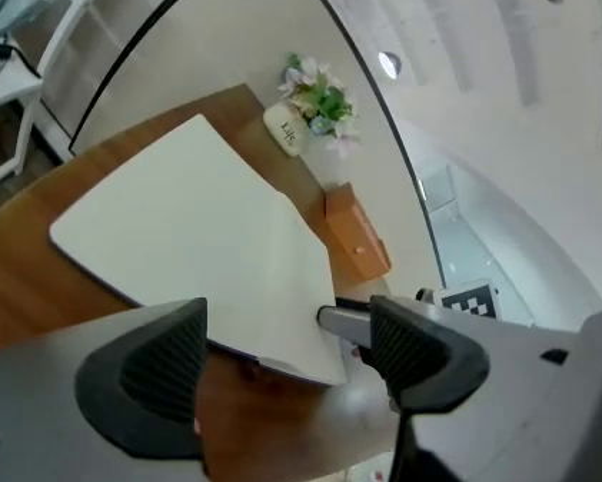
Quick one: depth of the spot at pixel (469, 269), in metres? Approximately 3.352 m.
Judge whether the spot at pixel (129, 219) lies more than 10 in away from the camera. no
